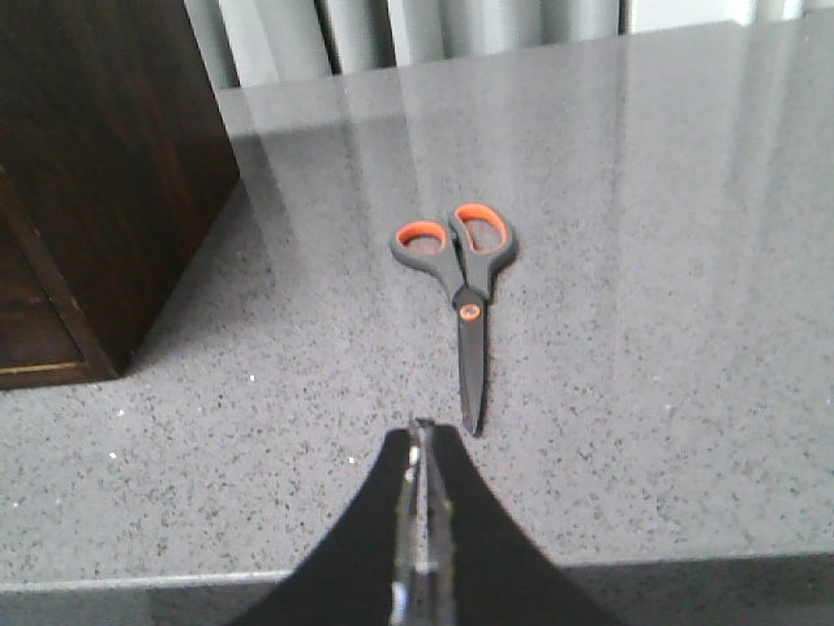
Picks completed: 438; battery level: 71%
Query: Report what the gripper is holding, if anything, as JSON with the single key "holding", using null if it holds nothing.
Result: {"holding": null}
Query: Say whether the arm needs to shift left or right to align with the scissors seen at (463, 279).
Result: For the scissors seen at (463, 279), it's right.
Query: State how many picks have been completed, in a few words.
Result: 438 picks
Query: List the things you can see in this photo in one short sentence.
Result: A pair of scissors with grey and orange handles and a dark brown wooden object are on a speckled grey surface, with pale vertical folds or slats behind and a dark gripper at the bottom edge.
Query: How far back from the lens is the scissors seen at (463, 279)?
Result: It's 36.9 cm away.
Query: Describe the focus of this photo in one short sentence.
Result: The surface in the middle is fairly sharp, while the gripper at the bottom edge is blurry.
